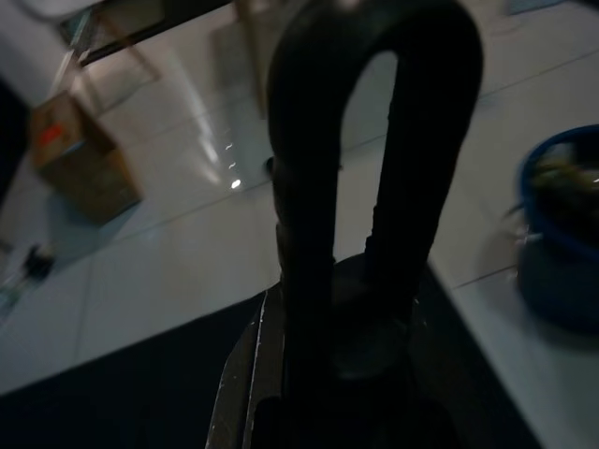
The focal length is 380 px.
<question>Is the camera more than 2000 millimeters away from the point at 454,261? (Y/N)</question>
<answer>N.</answer>
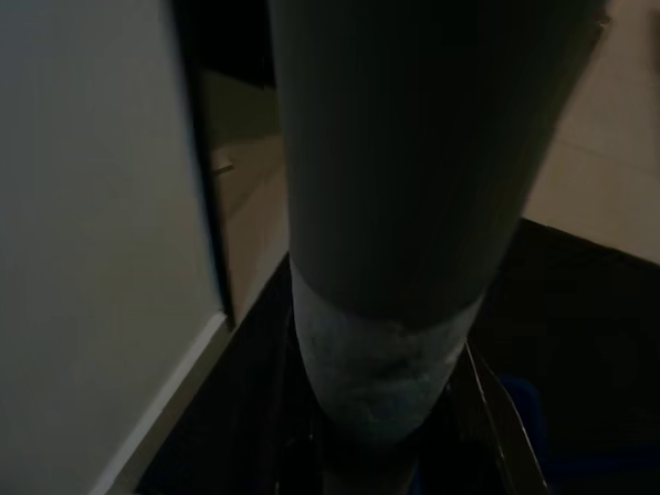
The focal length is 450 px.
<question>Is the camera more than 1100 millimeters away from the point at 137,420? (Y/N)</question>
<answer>N.</answer>
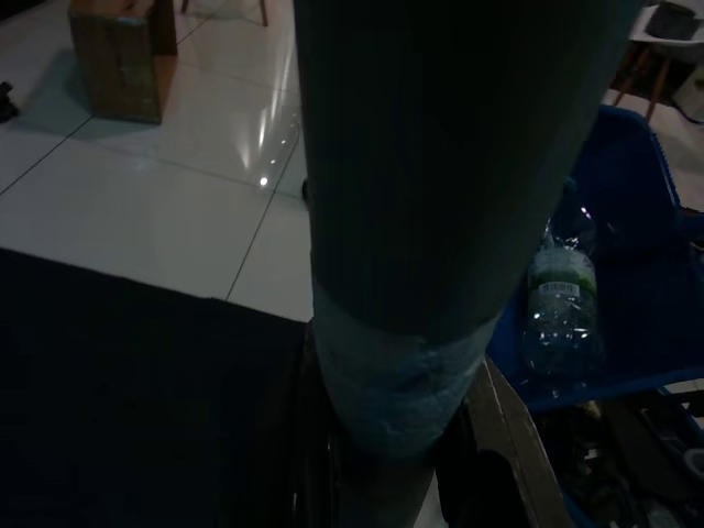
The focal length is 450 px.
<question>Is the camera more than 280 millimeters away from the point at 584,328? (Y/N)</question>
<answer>Y.</answer>
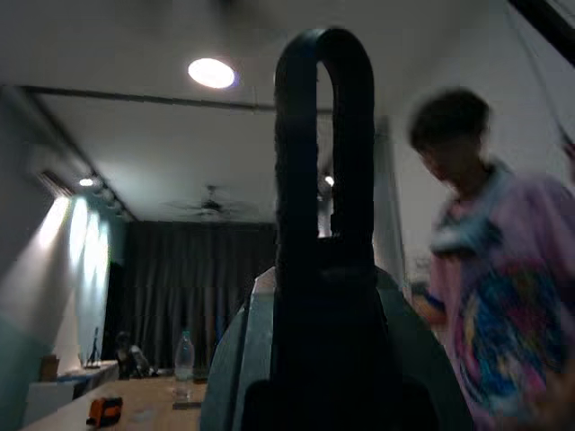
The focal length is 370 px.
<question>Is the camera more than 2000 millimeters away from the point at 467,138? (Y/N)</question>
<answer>N.</answer>
